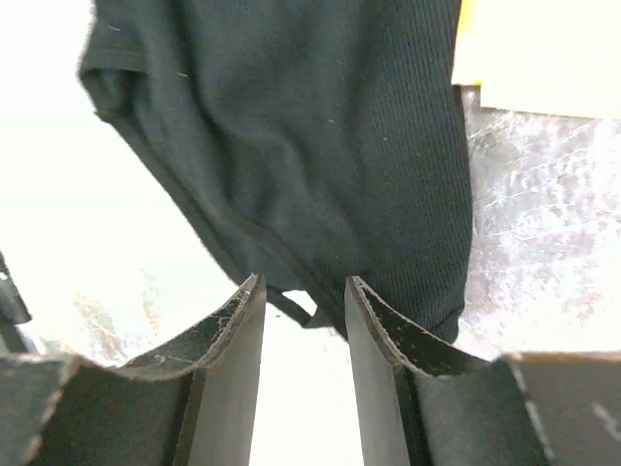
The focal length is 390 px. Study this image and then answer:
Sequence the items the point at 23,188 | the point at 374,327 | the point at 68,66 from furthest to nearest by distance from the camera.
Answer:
the point at 23,188, the point at 68,66, the point at 374,327

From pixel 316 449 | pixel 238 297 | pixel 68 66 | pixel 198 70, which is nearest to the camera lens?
pixel 238 297

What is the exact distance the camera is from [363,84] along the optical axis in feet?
0.48

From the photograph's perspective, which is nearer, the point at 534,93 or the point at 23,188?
the point at 534,93

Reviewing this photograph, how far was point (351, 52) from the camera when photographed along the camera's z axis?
14.0 cm

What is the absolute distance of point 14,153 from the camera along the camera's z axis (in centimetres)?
19.3

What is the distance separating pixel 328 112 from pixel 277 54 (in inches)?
1.11

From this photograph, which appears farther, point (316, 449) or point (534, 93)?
point (316, 449)

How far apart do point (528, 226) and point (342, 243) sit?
3.24 inches

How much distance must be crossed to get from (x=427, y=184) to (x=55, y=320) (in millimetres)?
234

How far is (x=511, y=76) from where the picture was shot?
0.443 ft

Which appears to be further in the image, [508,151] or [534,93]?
[508,151]

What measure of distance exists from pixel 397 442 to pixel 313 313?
0.463ft

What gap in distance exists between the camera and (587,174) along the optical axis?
0.522ft

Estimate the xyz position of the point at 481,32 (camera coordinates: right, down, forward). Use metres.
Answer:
(0.058, -0.068, 0.132)

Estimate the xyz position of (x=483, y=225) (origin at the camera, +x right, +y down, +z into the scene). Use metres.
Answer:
(0.077, -0.003, 0.175)

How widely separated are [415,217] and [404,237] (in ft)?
0.03

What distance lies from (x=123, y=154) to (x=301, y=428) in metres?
0.19

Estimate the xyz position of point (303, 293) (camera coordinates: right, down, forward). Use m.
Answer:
(-0.004, 0.031, 0.203)

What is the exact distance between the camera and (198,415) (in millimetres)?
60

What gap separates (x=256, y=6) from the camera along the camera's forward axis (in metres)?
0.13

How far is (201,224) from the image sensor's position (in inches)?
7.45

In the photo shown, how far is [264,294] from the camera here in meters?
0.14
